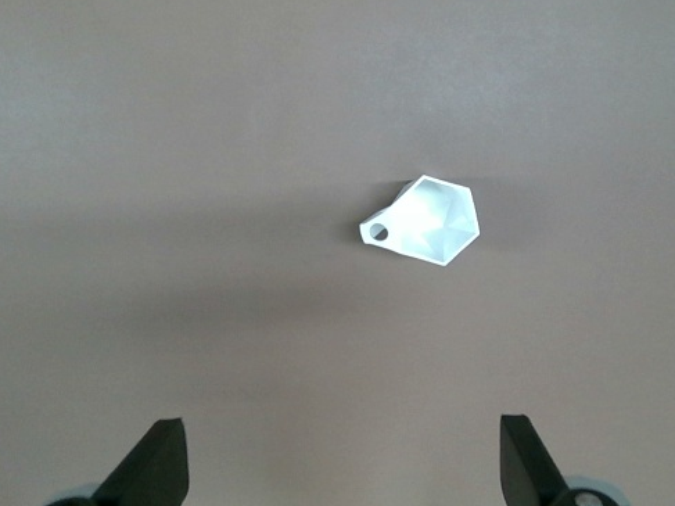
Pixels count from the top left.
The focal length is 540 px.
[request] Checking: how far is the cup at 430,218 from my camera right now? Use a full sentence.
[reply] The range from the camera to the cup at 430,218 is 56 cm.
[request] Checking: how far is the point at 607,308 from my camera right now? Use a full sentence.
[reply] The range from the camera to the point at 607,308 is 59 cm.
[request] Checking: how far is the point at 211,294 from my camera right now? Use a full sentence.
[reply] The range from the camera to the point at 211,294 is 63 cm.
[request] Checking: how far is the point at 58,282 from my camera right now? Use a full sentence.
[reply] The range from the camera to the point at 58,282 is 64 cm.
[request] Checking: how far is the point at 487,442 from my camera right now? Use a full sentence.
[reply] The range from the camera to the point at 487,442 is 64 cm.
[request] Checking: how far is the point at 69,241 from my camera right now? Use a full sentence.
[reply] The range from the camera to the point at 69,241 is 63 cm.
